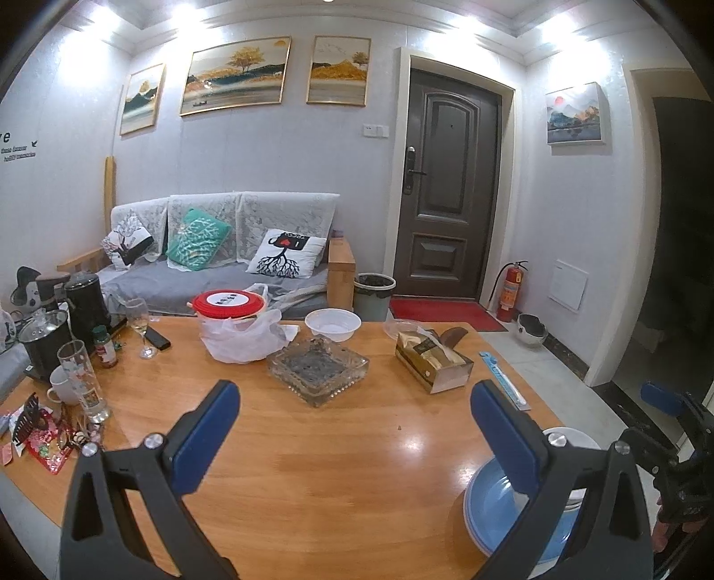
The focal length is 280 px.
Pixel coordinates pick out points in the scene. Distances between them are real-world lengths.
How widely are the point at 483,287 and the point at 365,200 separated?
132.9cm

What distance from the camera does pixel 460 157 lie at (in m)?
1.898

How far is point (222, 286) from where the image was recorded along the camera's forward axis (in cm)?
126.7

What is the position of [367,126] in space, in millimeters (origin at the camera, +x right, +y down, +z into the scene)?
(78, -1194, 1581)

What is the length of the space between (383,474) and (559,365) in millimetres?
1695

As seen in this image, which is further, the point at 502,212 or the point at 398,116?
the point at 502,212

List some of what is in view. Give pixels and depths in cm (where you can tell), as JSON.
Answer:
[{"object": "blue plate", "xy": [496, 504], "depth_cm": 25.9}, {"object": "wooden worktop", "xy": [338, 464], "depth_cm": 34.3}, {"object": "tall glass", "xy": [82, 379]}]

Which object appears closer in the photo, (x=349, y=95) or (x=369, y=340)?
(x=369, y=340)

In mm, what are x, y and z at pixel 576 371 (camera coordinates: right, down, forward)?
(1420, 446, 1285)

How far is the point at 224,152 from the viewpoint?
1.534 metres

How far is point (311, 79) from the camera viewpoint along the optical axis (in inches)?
54.65

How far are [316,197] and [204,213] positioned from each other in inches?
29.67

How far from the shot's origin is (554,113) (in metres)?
1.223

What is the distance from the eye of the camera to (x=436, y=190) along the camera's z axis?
1.996 metres

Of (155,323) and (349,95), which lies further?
(349,95)

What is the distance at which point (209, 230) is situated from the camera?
1.497 m

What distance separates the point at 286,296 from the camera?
121.4 cm

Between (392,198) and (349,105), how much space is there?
0.737 m
